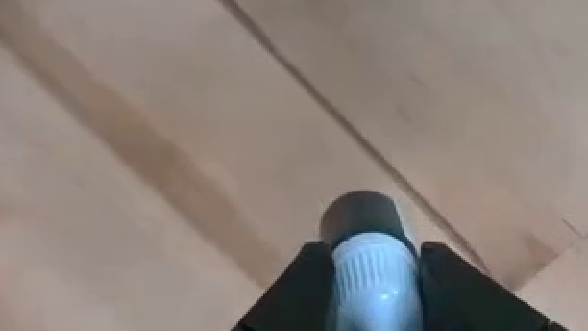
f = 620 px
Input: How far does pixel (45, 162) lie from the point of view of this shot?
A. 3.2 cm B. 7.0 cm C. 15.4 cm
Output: C. 15.4 cm
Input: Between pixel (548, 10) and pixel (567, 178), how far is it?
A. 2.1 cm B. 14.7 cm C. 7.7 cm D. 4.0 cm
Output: D. 4.0 cm
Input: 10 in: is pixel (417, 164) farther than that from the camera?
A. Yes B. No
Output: B. No
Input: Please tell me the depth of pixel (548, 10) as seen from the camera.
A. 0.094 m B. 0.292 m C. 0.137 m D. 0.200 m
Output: C. 0.137 m
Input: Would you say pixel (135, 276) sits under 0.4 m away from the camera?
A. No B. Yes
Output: B. Yes
